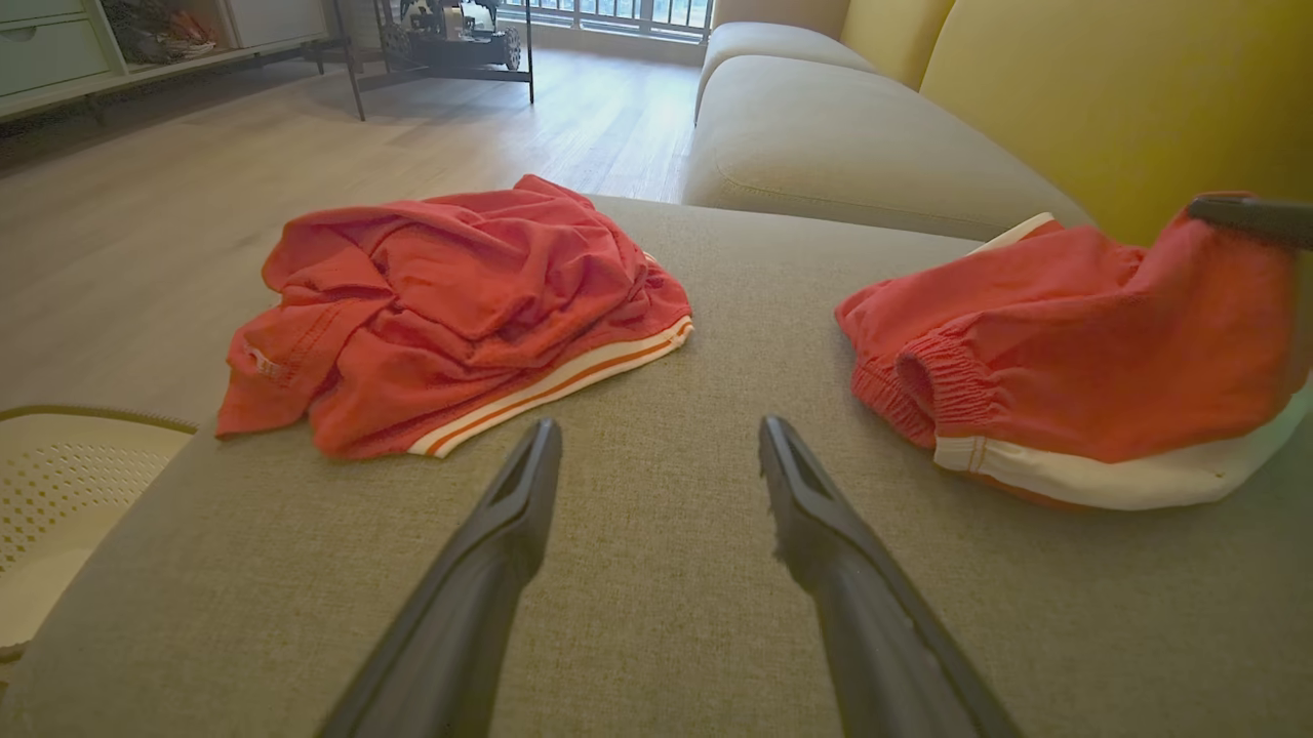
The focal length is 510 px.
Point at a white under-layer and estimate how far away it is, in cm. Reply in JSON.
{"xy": [618, 357], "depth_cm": 25.3}
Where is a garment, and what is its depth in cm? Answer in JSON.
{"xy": [480, 300], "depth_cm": 24.3}
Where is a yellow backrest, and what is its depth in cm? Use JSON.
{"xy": [1142, 95], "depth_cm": 63.4}
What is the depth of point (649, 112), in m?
2.039
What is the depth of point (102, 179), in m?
1.164
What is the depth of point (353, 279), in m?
0.242
